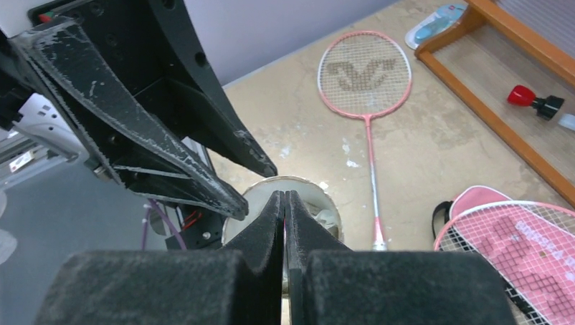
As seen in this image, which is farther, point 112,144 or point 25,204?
point 25,204

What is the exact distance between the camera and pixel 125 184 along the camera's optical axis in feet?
0.608

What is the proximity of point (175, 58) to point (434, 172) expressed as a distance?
0.516 meters

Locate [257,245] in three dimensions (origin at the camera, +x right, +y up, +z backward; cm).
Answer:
(-0.8, -2.2, -8.2)

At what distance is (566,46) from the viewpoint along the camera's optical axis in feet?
1.809

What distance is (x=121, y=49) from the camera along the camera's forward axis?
160 millimetres

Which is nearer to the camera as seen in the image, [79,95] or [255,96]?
[79,95]

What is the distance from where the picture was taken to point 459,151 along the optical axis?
1.860 feet

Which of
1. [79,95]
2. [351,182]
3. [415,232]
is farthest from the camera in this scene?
[351,182]

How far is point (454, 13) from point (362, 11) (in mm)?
216

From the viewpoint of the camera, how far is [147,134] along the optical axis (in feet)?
0.490

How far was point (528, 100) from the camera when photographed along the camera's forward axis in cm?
53.7

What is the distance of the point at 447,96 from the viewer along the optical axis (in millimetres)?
619

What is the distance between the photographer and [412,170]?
0.569 meters

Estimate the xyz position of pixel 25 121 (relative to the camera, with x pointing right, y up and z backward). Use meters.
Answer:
(-0.369, 0.058, -0.434)

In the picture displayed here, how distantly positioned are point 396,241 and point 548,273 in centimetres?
20.8

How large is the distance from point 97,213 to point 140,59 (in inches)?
23.93

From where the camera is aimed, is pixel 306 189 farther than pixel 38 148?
No

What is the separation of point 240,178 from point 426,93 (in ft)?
1.370

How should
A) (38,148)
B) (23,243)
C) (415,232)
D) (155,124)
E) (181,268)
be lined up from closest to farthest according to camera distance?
1. (181,268)
2. (155,124)
3. (415,232)
4. (23,243)
5. (38,148)

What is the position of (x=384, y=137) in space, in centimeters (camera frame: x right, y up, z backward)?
(19.0, 5.0, -61.0)

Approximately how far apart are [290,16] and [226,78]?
21.5cm

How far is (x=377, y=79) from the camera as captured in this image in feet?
2.191
